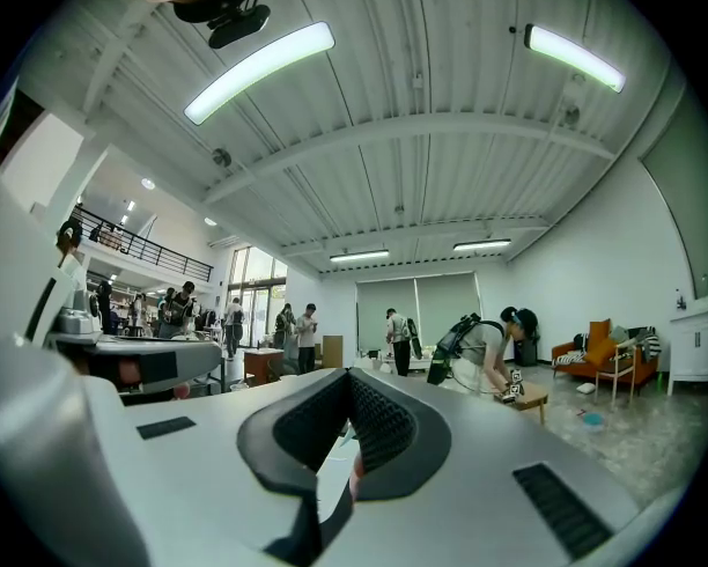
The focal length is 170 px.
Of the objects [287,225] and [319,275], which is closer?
[287,225]

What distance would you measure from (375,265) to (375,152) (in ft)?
11.608

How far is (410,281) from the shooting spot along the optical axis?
192.64 inches

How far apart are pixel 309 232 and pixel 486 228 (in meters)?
3.274

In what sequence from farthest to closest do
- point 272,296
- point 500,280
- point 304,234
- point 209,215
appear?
point 272,296, point 500,280, point 304,234, point 209,215

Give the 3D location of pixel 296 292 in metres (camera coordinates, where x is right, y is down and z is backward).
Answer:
(-1.857, 0.283, -5.480)

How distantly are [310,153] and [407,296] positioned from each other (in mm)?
4254

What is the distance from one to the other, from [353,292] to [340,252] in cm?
148.9

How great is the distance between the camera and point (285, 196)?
2197mm

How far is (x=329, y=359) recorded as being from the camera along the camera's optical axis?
4726mm

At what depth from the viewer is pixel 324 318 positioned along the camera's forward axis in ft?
16.852

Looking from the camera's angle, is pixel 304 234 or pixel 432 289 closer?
pixel 304 234

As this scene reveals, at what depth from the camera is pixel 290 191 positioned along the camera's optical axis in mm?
2124

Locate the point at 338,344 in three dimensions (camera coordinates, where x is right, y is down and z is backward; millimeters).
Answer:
(-440, 1734, -4800)

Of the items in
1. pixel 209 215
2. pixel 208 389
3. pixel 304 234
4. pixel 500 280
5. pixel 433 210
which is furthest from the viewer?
pixel 500 280

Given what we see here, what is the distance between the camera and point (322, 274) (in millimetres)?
5414

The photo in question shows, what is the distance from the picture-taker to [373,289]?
5.070 m

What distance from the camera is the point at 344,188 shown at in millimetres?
2138

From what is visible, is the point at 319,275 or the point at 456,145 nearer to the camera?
the point at 456,145

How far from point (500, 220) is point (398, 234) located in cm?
198.7

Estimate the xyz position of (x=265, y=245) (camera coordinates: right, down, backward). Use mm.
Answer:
(-1696, -725, -3084)

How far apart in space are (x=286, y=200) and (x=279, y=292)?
12.550ft

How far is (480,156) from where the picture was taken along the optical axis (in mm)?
1500
